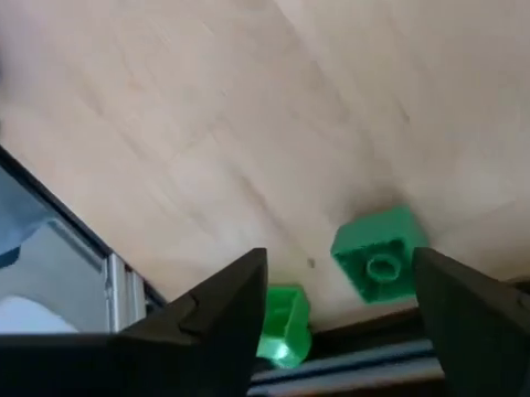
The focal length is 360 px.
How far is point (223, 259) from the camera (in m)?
0.20
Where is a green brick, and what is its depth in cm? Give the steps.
Position in the image: (380, 253)
Edge pixels: (368, 215), (398, 299)
Size in the image = √((398 - 368)² + (299 - 215)²) = 89 px
True size ≈ 3.7 cm
Depth = focal length · true size / size in the image = 360 · 3.7 / 89 = 15.0 cm
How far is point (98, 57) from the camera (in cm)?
15.1
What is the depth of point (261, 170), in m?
0.16
